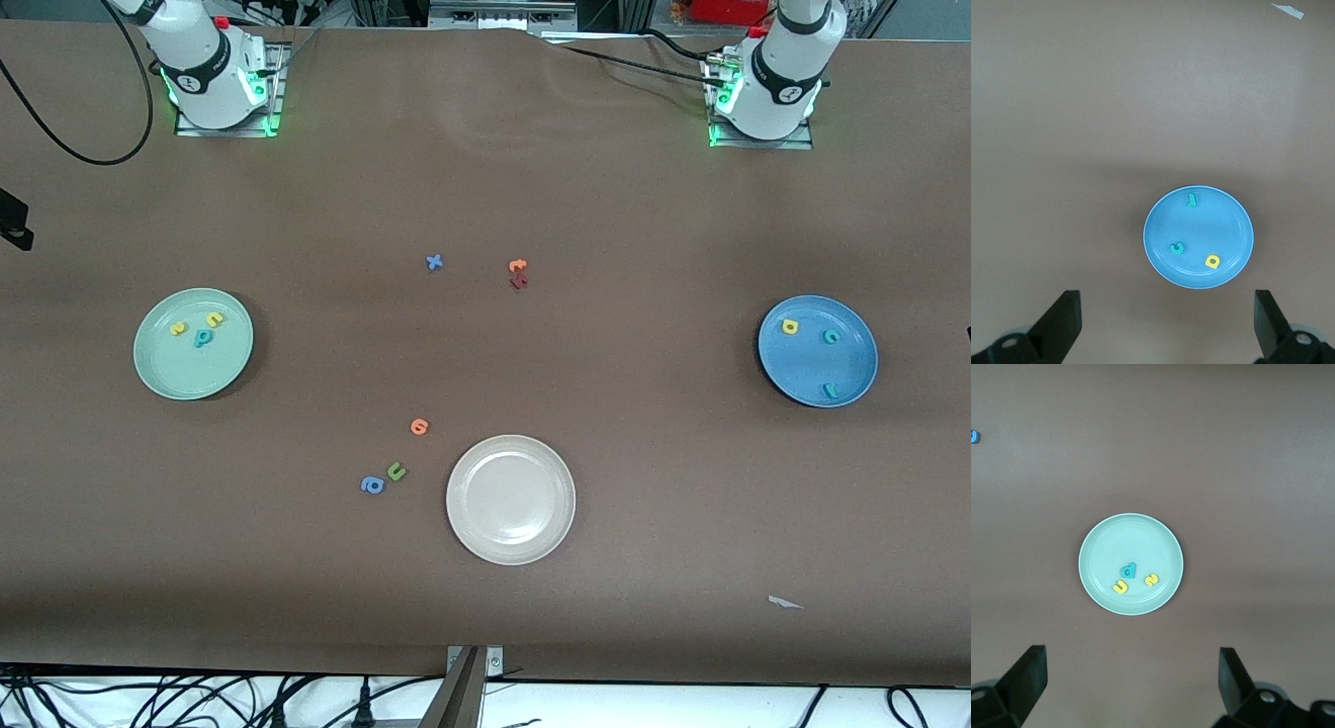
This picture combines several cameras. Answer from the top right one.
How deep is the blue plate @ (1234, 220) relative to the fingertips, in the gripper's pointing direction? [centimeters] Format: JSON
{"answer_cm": 37.3}

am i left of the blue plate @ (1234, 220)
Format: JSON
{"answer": true}

